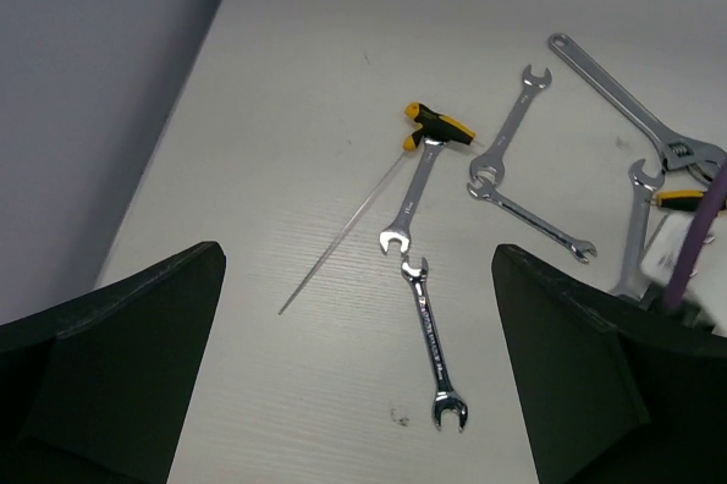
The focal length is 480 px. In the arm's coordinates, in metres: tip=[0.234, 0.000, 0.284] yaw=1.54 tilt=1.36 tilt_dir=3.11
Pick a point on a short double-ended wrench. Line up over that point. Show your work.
Short double-ended wrench: pixel (486, 169)
Spot straight below the gripper: (364, 373)
Offset right in the picture ≈ 0.120 m
Offset up in the picture ≈ 0.195 m
Picture right, in the arm's axes = (cos(yaw), sin(yaw)) = (cos(1.54), sin(1.54)) = (0.031, 1.000)
Picture up, in the arm's axes = (-sin(yaw), cos(yaw)) = (-1.000, 0.031)
Move = offset right * picture right + offset up * picture up = 0.120 * (0.031, 1.000) + 0.195 * (-1.000, 0.031) = (-0.191, 0.126) m
Goal = tip + move = (0.234, 0.000) + (-0.191, 0.126) = (0.043, 0.126) m
Distance to move = sqrt((-0.191)^2 + 0.126^2) = 0.229 m
Lined up to begin with (within 0.02 m)? 0.229 >= 0.02, so no
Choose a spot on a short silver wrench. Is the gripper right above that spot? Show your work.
Short silver wrench: pixel (397, 232)
Spot straight below the gripper: (364, 373)
Offset right in the picture ≈ 0.029 m
Offset up in the picture ≈ 0.126 m
Picture right, in the arm's axes = (cos(yaw), sin(yaw)) = (cos(1.54), sin(1.54)) = (0.031, 1.000)
Picture up, in the arm's axes = (-sin(yaw), cos(yaw)) = (-1.000, 0.031)
Move = offset right * picture right + offset up * picture up = 0.029 * (0.031, 1.000) + 0.126 * (-1.000, 0.031) = (-0.125, 0.033) m
Goal = tip + move = (0.234, 0.000) + (-0.125, 0.033) = (0.109, 0.033) m
Distance to move = sqrt((-0.125)^2 + 0.033^2) = 0.129 m
Lined up (within 0.02 m)? 0.129 >= 0.02, so no
